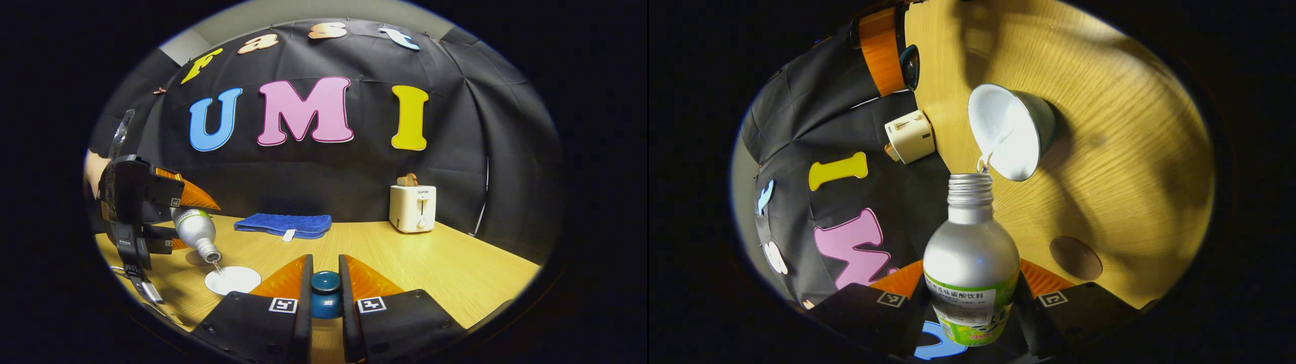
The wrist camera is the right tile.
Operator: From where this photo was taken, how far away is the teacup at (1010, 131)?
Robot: About 11.4 centimetres from the camera.
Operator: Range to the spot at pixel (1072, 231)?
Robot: It's about 16.5 centimetres away.
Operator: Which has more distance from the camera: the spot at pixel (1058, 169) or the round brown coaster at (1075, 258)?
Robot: I think the round brown coaster at (1075, 258).
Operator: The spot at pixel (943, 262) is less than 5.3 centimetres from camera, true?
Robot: No.
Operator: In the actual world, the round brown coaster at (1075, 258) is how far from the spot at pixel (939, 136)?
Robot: Estimated: 55.3 centimetres.
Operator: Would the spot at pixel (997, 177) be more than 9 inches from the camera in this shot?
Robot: Yes.
